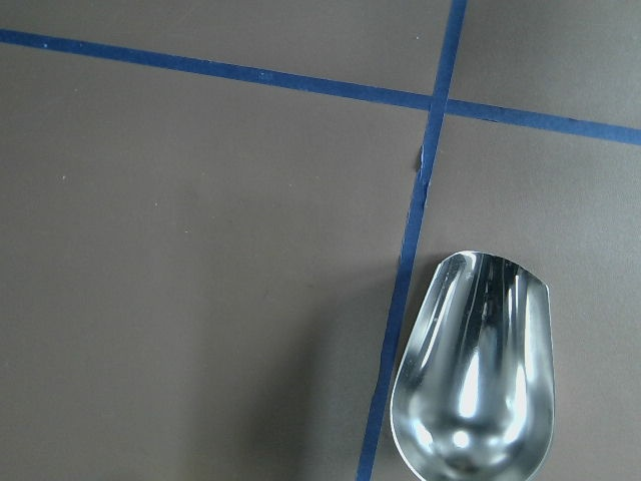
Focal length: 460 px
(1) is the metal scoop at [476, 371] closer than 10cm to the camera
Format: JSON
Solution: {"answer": false}
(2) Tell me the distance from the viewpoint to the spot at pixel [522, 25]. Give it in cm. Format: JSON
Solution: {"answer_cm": 30.4}
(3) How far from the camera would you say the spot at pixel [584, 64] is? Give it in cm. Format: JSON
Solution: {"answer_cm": 30.1}
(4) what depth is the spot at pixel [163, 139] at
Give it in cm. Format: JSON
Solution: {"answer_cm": 33.2}
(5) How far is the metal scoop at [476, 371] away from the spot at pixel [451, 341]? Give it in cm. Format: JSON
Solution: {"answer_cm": 2.4}
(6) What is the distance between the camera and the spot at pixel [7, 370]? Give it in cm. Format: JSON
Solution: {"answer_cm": 35.1}
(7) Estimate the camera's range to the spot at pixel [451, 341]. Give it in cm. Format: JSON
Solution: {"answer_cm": 29.8}
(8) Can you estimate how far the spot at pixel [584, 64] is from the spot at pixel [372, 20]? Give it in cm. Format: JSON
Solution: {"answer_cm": 14.2}
